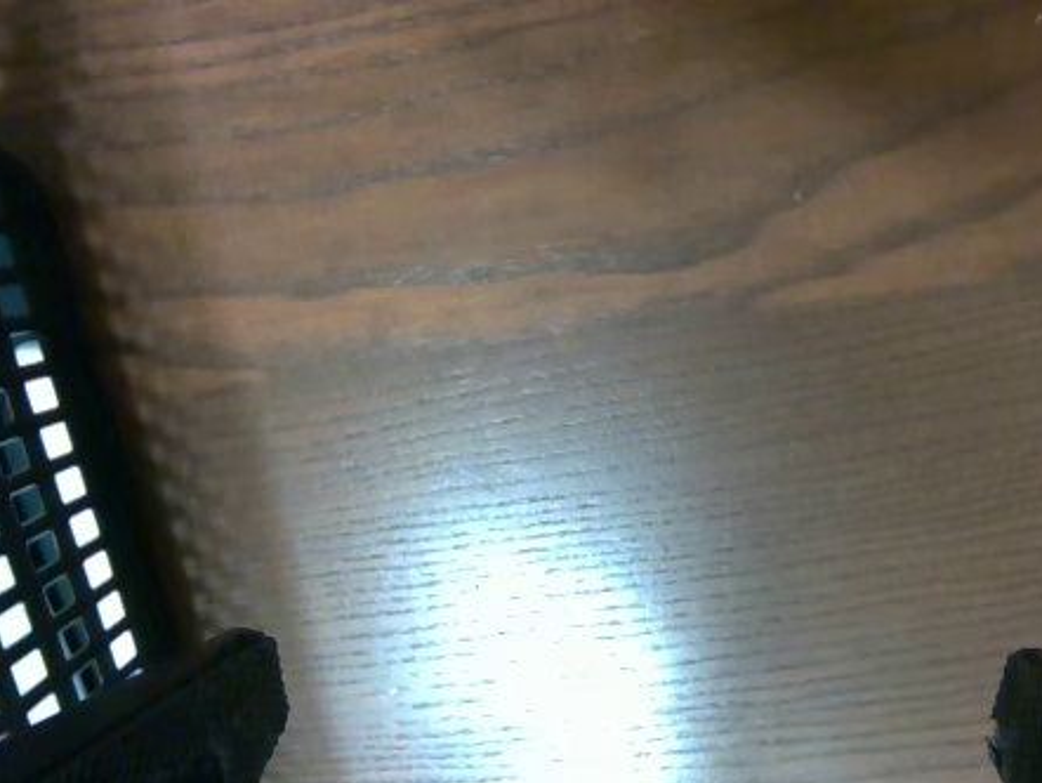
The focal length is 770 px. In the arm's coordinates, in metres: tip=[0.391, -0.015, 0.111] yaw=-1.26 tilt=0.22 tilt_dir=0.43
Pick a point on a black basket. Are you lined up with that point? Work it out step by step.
Black basket: at (29, 621)
Where the gripper would land: (645, 453)
Offset right in the image ≈ -0.145 m
Offset up in the image ≈ -0.031 m
Image right, in the arm's axes = (cos(yaw), sin(yaw)) = (cos(-1.26), sin(-1.26)) = (0.306, -0.952)
Image up, in the arm's axes = (-sin(yaw), cos(yaw)) = (0.952, 0.306)
Move = offset right · image right + offset up · image up = -0.145 · (0.306, -0.952) + (-0.031) · (0.952, 0.306) = (-0.074, 0.129) m
Target = tip + move = (0.391, -0.015) + (-0.074, 0.129) = (0.317, 0.114) m
Length of the move = √((-0.074)² + 0.129²) = 0.149 m
Lined up (within 0.02 m)? 0.149 ≥ 0.02, so no
